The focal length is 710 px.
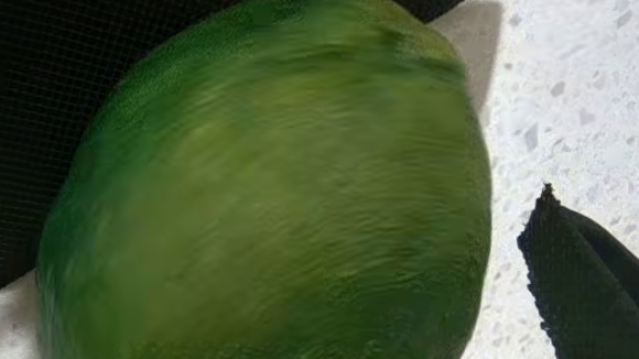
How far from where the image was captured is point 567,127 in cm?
15.9

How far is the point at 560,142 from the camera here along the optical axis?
0.160m

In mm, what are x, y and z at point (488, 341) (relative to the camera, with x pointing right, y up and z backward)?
(41, -41, -184)

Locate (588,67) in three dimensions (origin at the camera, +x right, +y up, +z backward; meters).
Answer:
(0.052, 0.022, -0.155)

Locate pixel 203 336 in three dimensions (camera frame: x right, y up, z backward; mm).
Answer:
(-15, -20, -89)

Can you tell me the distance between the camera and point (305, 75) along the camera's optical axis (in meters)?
0.098

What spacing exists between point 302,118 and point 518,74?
2.59 inches

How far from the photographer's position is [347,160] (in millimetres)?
95

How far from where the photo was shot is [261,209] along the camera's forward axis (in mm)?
90

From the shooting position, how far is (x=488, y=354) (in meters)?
0.186

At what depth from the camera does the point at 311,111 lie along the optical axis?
0.096 metres

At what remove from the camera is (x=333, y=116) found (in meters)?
0.096

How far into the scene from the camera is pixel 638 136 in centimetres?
17.2
